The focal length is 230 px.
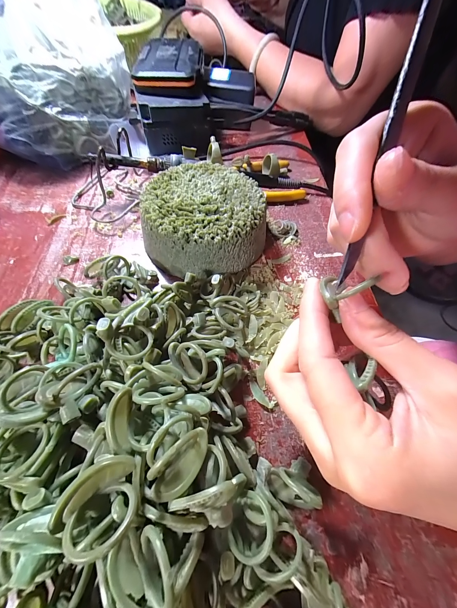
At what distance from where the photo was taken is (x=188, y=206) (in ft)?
0.581

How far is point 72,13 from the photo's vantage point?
260 mm

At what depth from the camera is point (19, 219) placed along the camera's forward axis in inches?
8.75

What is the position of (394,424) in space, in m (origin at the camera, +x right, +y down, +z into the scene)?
(0.059, 0.043, 0.082)

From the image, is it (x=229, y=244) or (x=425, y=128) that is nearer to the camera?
(x=425, y=128)

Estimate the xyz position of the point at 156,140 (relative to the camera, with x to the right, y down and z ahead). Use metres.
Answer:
(-0.084, -0.191, 0.271)

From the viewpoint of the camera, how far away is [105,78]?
0.814ft

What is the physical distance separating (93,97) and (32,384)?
29.2 cm

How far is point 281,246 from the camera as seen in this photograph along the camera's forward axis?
0.221 m

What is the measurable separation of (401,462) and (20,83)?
1.217 feet

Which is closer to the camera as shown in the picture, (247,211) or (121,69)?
(247,211)

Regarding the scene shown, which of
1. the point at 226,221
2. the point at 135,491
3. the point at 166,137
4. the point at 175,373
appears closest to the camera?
the point at 135,491

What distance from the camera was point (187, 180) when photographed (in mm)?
192

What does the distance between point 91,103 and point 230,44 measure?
0.289m

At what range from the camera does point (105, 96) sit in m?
0.257

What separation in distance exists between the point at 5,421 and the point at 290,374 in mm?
126

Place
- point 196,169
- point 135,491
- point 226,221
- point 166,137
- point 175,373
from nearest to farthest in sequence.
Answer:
point 135,491
point 175,373
point 226,221
point 196,169
point 166,137

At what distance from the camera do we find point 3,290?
0.593 feet

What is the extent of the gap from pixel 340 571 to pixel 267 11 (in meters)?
0.825

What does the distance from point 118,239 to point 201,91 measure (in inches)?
8.19

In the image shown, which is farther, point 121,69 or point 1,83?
point 121,69

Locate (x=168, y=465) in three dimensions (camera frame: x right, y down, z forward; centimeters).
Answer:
(-2.5, 6.7, 9.7)

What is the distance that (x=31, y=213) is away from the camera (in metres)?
0.228
